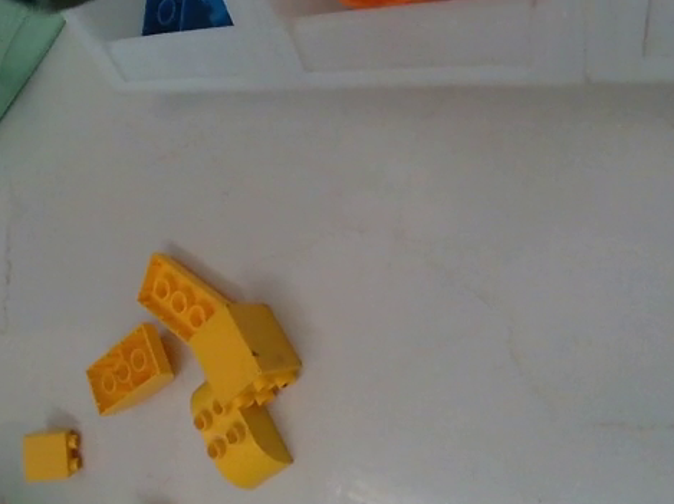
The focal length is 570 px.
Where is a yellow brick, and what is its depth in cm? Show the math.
Pixel: (246, 356)
Edge pixels: (219, 309), (270, 399)
Apparent size = √((270 − 219)² + (399 − 309)²) = 103 px
Actual size ≈ 5.1 cm
Depth = focal length × actual size / apparent size = 570 × 5.1 / 103 = 28.2 cm
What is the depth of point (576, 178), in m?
0.202
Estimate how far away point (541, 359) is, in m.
0.211
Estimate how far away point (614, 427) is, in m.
0.197
